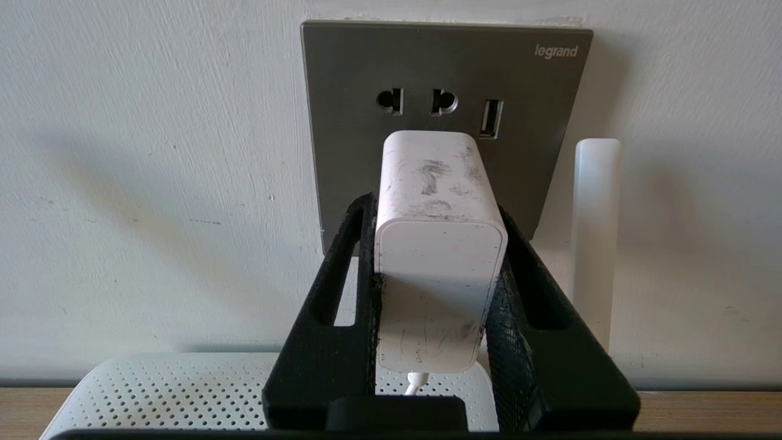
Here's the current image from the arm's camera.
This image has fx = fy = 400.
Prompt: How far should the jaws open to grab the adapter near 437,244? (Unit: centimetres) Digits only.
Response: 3.1

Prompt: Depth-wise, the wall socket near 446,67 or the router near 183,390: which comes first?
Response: wall socket

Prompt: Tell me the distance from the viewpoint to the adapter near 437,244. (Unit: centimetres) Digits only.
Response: 9.4

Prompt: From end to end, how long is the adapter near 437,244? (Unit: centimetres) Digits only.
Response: 7.5

